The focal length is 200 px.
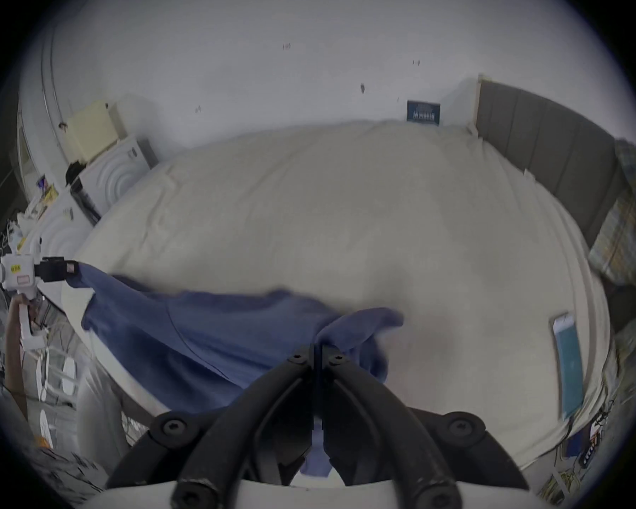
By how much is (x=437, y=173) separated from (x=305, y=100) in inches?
31.99

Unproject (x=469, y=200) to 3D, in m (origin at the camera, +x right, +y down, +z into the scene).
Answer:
(0.309, -0.112, 0.327)

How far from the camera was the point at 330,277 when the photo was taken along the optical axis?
0.876 feet

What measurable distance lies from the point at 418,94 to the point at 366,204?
869mm

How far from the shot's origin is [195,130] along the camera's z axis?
39.76 inches

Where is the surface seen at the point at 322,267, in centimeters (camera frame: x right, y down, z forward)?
(0.6, 1.8, 27.9)

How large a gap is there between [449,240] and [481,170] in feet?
1.12

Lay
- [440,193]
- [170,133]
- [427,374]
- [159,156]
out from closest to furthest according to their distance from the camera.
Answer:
[427,374], [440,193], [170,133], [159,156]

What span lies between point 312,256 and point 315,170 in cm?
28.0

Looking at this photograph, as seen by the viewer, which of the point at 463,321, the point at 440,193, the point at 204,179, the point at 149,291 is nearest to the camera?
the point at 463,321

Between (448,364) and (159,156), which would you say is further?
(159,156)

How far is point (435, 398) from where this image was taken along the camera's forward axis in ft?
0.48

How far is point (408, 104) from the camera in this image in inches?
29.65

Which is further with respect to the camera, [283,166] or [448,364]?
[283,166]

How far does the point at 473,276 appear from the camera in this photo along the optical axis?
22.5cm

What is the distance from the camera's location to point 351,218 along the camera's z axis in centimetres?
33.8

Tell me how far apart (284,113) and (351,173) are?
775mm

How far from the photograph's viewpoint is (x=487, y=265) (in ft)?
0.76

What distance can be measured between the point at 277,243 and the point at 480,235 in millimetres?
345

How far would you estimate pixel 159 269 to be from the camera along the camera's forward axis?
0.33 m

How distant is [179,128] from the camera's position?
1.00m

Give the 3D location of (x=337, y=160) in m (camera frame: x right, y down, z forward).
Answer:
(0.052, -0.254, 0.504)

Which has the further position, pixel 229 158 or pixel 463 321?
pixel 229 158
